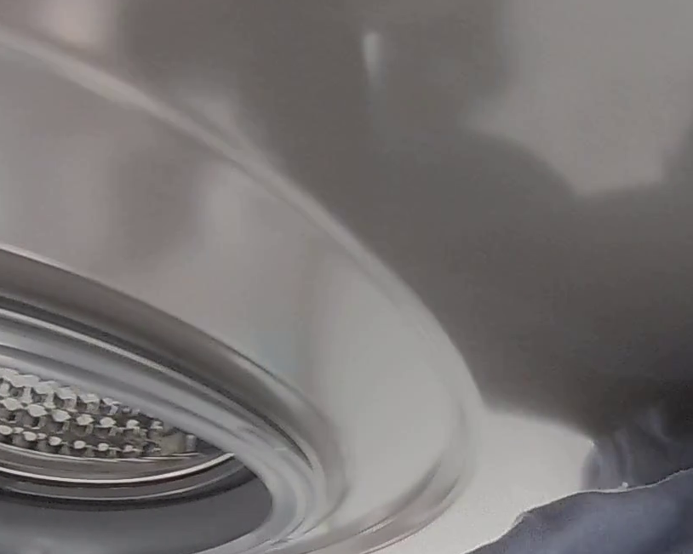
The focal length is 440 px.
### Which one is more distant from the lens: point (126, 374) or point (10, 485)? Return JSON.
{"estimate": "point (10, 485)"}

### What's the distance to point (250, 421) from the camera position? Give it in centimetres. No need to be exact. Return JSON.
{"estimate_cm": 13}

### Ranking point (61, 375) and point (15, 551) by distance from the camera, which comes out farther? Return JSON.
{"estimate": "point (15, 551)"}

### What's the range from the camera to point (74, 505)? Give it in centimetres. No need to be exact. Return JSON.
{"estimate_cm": 30}

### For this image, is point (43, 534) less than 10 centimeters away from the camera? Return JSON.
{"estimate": false}

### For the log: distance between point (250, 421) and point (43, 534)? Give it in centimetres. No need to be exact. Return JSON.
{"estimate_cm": 30}

